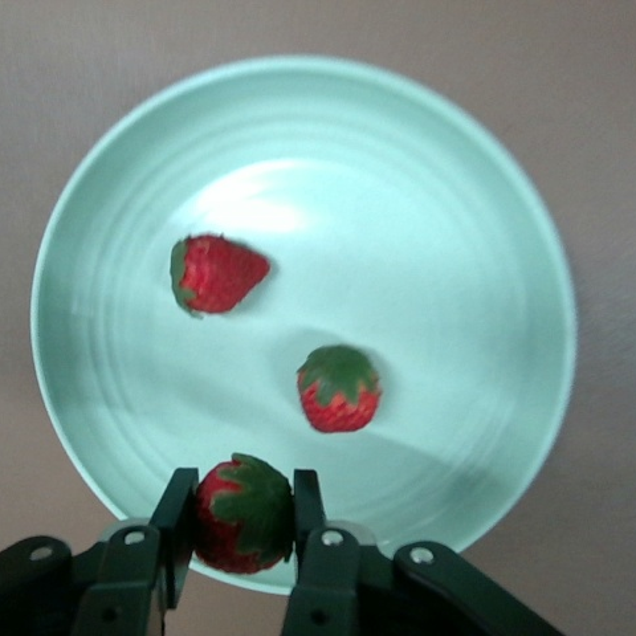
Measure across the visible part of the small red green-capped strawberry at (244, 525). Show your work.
Actual size: about 3.2 cm
Edges: (244, 455), (244, 573)
Size in the image = 573 - 455 = 118 px
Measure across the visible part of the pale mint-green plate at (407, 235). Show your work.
Actual size: about 19.3 cm
Edges: (37, 262), (575, 336)
Size in the image = sqrt((575 - 37)^2 + (336 - 262)^2) = 543 px
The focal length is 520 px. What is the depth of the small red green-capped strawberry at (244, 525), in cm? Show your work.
Distance from the camera = focal length * actual size / size in the image = 520 * 3.2 / 118 = 14.1 cm
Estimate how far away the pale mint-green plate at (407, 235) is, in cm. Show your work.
Distance from the camera = focal length * actual size / size in the image = 520 * 19.3 / 543 = 18.5 cm
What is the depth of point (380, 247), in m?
0.195
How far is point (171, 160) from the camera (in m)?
0.193
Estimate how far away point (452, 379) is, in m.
0.197
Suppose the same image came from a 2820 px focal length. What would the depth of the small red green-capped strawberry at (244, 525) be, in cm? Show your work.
Distance from the camera = focal length * actual size / size in the image = 2820 * 3.2 / 118 = 76.5 cm
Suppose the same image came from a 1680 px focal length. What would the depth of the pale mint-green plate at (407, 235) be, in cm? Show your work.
Distance from the camera = focal length * actual size / size in the image = 1680 * 19.3 / 543 = 59.7 cm
